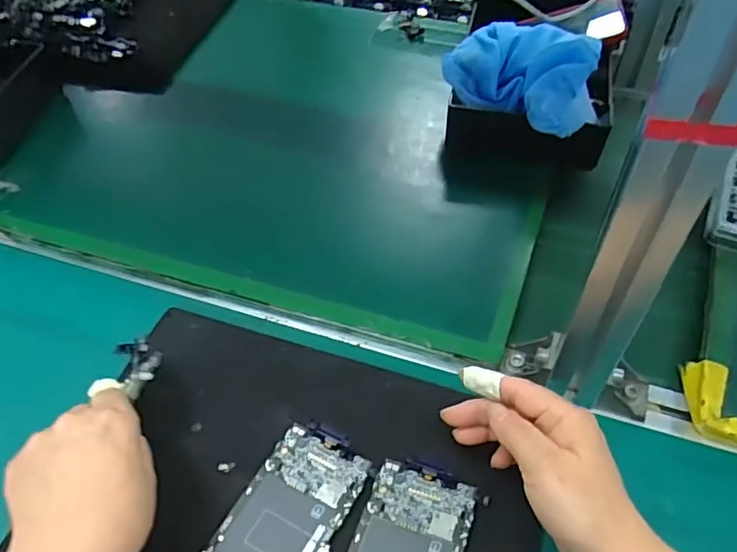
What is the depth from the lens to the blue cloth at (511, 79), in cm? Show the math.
Opposite edges: (441, 68), (597, 117)
Real size across the view ~ 16.3 cm
Apparent size = sqrt((597 - 441)**2 + (117 - 68)**2) = 164 px
Focal length ~ 590 px
Distance from the camera = focal length * real size / apparent size = 590 * 16.3 / 164 = 58.6 cm
